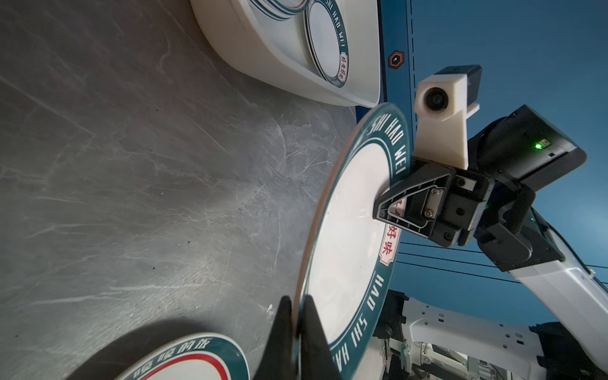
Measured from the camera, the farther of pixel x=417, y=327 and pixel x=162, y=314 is pixel x=417, y=327.
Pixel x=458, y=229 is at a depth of 195 millimetres.
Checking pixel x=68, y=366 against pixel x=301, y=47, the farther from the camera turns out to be pixel x=301, y=47.
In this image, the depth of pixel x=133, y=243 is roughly 188 millimetres.
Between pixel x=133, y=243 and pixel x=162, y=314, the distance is 73 millimetres.
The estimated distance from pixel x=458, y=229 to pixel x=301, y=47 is 373 millimetres.
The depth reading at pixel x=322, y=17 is 438 millimetres.
